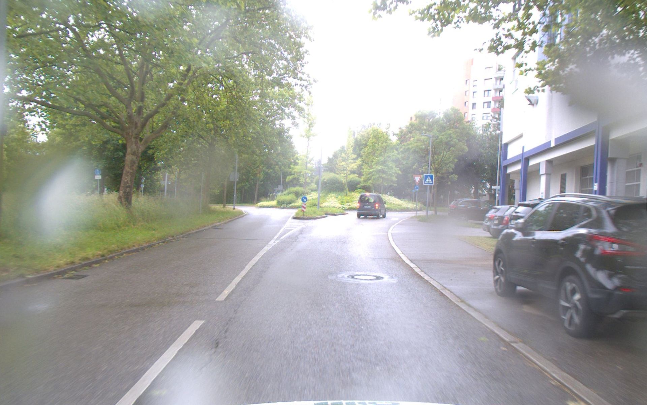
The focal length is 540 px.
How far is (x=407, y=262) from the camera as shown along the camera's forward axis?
13956mm

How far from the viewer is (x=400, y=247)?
59.6 feet

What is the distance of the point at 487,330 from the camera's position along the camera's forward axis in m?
6.45

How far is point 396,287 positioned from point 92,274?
5887 millimetres

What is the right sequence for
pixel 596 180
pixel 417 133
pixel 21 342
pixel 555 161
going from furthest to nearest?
1. pixel 417 133
2. pixel 555 161
3. pixel 596 180
4. pixel 21 342

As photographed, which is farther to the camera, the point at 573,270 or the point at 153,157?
the point at 153,157

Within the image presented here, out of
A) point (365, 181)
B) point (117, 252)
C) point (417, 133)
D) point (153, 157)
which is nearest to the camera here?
point (117, 252)

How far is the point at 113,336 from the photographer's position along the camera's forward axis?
5972 mm

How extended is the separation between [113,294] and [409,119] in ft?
109

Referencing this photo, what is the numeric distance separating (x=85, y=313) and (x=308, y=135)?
55875 millimetres

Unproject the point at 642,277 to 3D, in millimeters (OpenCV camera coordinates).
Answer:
(3210, 765, 5562)

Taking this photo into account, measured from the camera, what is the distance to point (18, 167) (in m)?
69.8

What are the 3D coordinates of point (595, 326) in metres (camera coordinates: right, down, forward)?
(2.86, 1.30, 5.82)

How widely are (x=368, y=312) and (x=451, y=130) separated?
40180 millimetres

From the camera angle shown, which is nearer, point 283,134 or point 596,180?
point 596,180

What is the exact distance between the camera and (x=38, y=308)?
23.7 feet

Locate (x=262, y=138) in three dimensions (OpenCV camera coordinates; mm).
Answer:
(-4245, -3679, 34566)

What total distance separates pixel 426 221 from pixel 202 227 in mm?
19656

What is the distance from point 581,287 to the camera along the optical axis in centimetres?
585

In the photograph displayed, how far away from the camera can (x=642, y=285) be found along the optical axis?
5576 millimetres

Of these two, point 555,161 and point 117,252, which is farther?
point 555,161

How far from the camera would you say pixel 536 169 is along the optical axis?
41821 mm

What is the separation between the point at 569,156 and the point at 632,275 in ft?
95.3
